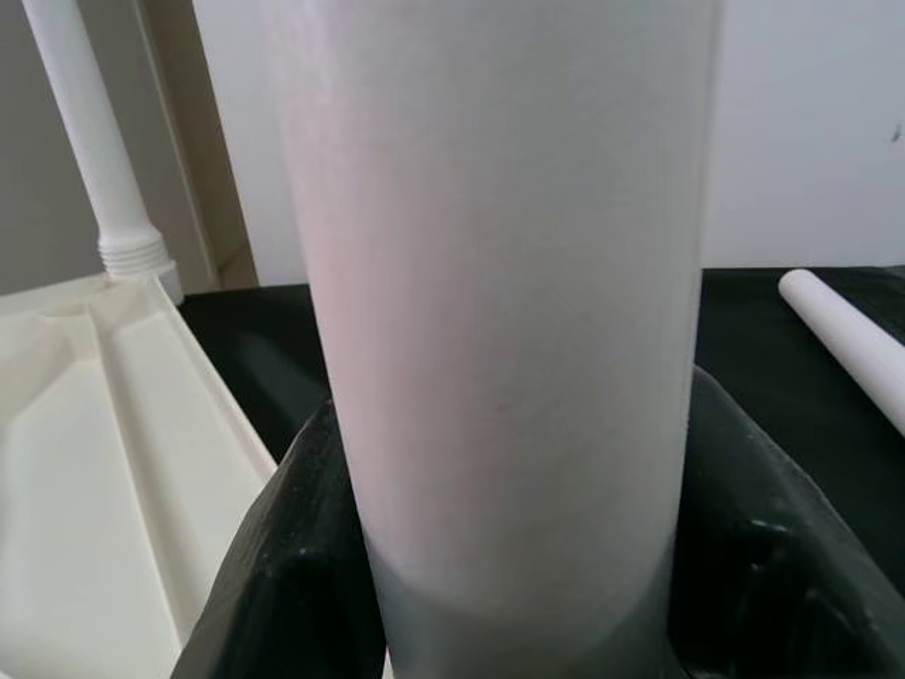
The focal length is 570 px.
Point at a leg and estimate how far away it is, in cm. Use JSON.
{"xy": [495, 283], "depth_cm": 5.0}
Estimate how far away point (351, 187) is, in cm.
5.1
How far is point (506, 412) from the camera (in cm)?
5.1
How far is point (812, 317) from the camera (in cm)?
41.5
